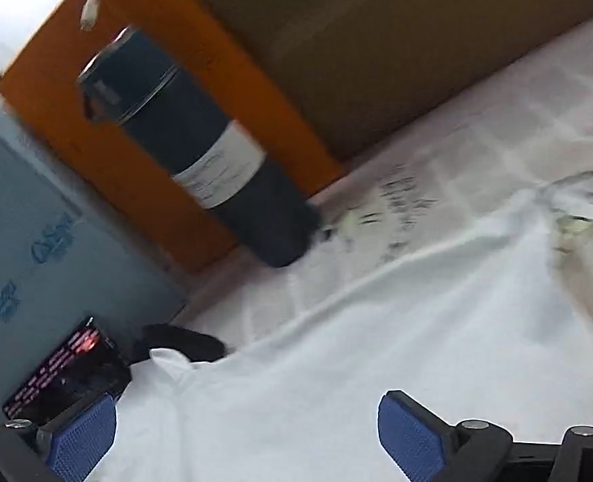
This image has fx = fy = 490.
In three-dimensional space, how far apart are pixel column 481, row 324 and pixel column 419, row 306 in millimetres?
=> 38 mm
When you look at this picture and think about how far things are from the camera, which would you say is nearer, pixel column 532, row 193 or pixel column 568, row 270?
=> Pixel column 568, row 270
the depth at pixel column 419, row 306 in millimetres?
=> 254 mm
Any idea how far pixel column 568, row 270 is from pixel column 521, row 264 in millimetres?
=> 25 mm
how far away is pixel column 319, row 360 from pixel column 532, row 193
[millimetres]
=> 151 mm
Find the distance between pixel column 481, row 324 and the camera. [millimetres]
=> 226 mm
